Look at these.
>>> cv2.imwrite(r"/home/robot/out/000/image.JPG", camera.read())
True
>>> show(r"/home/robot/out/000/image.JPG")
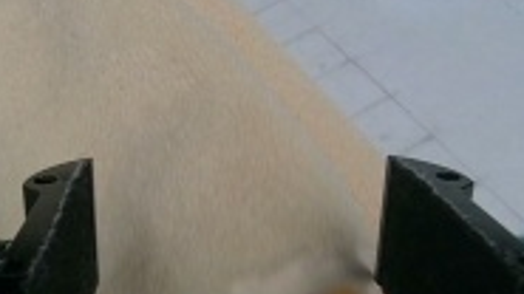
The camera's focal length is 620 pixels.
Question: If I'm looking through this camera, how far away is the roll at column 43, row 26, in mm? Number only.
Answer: 179

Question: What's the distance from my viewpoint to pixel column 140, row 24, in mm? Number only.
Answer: 172

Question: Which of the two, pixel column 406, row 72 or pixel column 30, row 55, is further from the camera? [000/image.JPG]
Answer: pixel column 406, row 72

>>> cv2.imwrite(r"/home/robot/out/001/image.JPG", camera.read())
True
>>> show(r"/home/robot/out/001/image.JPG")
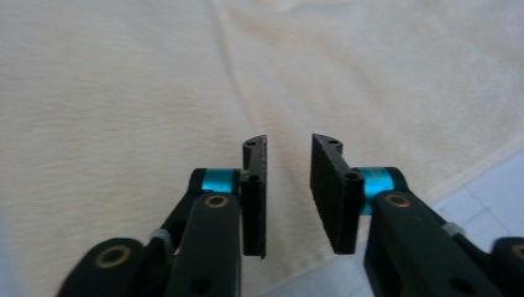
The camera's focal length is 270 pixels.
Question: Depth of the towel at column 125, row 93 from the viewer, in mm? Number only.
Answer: 187

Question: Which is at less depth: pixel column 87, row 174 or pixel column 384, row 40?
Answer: pixel column 87, row 174

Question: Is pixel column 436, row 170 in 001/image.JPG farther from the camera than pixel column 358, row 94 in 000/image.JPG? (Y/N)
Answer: N

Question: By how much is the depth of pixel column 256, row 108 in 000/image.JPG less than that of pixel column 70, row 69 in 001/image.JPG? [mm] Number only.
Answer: 58

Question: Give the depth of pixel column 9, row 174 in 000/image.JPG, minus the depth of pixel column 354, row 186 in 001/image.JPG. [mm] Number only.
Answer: 81

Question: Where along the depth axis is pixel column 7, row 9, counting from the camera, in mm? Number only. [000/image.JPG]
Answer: 186

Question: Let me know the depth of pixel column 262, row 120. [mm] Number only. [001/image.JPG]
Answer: 166

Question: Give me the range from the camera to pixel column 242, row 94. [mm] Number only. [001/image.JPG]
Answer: 177

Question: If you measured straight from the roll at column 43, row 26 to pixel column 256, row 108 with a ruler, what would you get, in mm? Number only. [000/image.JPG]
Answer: 76

